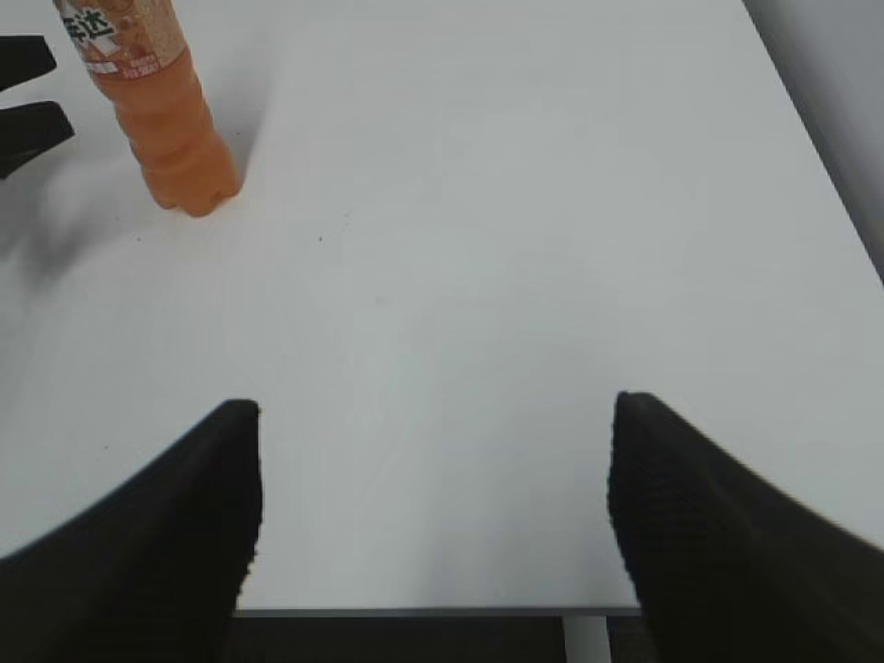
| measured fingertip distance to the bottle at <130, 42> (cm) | 36.0 |
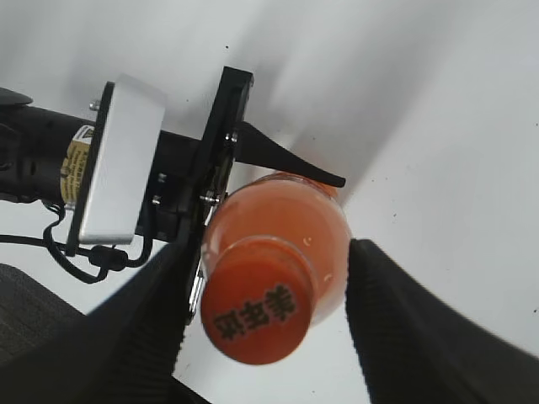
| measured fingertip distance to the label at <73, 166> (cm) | 16.4 |
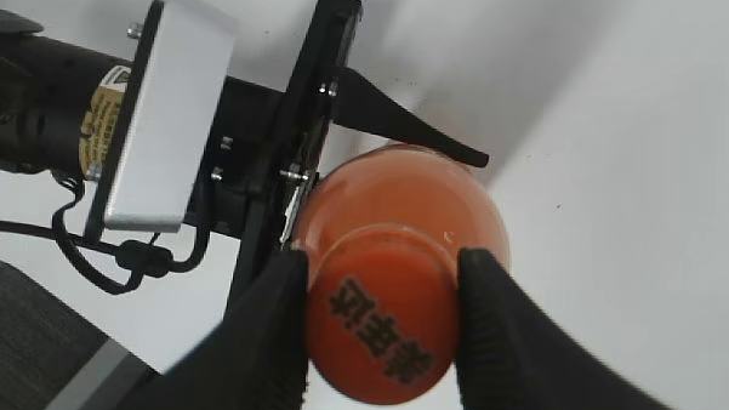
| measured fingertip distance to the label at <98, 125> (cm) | 16.8 |
